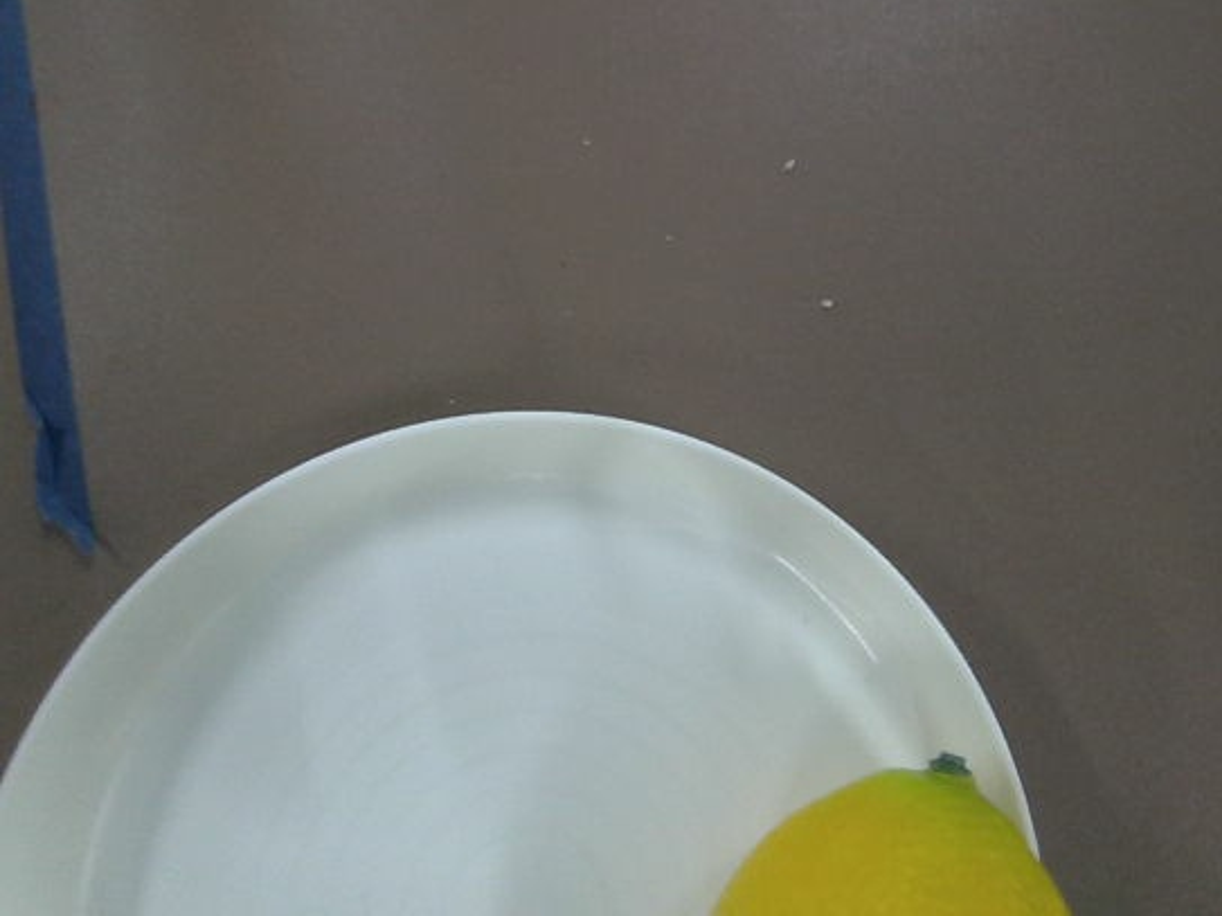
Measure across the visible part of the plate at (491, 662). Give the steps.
Actual size ≈ 16.2 cm
Edges: (68, 663), (966, 663)
Size in the image = 966 − 68 = 898 px
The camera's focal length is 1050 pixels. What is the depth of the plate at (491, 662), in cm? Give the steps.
Distance from the camera = focal length × actual size ÷ size in the image = 1050 × 16.2 ÷ 898 = 18.9 cm
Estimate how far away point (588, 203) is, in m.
0.23
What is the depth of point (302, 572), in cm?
19.9
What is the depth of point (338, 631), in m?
0.20
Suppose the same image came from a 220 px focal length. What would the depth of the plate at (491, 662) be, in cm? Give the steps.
Distance from the camera = focal length × actual size ÷ size in the image = 220 × 16.2 ÷ 898 = 4.0 cm
